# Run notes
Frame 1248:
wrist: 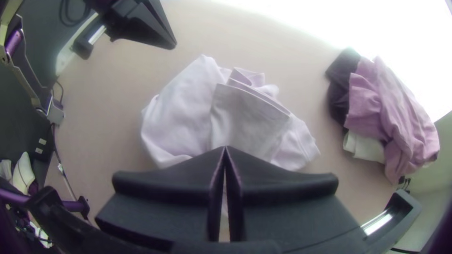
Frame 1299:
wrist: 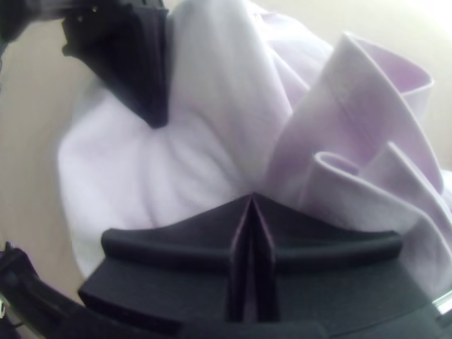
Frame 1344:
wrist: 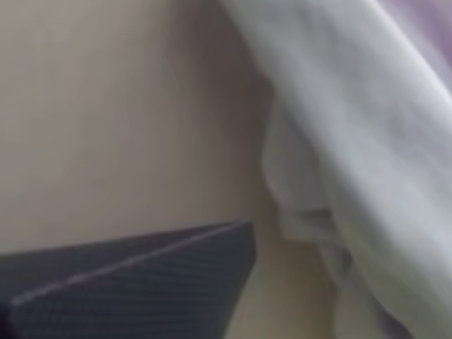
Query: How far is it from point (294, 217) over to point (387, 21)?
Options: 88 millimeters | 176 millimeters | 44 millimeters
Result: 88 millimeters
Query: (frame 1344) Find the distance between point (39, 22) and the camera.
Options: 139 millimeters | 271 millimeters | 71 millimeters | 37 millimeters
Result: 271 millimeters
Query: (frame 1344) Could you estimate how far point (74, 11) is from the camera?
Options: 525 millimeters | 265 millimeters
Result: 265 millimeters
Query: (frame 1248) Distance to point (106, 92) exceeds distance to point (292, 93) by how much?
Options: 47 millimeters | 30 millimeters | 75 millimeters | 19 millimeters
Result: 47 millimeters
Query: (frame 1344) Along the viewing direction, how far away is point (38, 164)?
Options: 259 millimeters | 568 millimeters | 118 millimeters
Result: 259 millimeters
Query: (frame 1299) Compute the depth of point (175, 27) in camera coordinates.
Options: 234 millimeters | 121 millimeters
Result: 121 millimeters
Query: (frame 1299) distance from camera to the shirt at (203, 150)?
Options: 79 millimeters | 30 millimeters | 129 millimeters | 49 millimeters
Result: 129 millimeters
